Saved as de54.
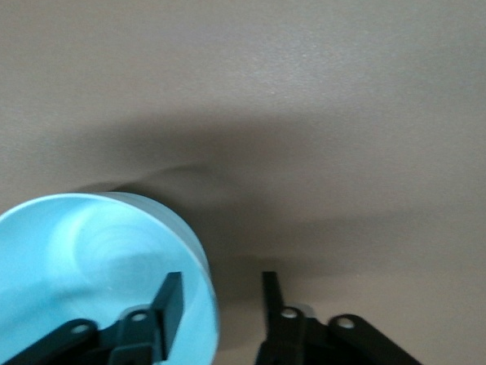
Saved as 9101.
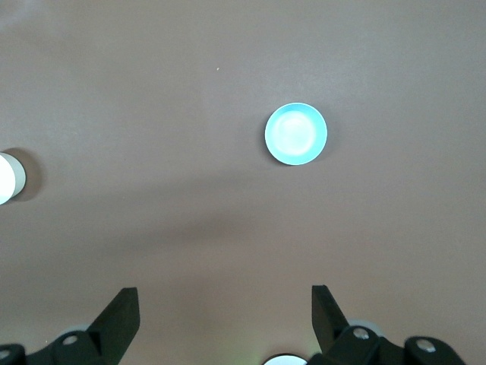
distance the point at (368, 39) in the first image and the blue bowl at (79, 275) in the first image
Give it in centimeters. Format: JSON {"value_cm": 20.5}
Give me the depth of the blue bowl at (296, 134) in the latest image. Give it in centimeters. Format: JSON {"value_cm": 60.9}
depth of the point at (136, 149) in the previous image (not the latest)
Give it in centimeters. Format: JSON {"value_cm": 17.0}
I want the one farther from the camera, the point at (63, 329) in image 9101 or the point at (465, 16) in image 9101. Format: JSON {"value": "point at (63, 329) in image 9101"}
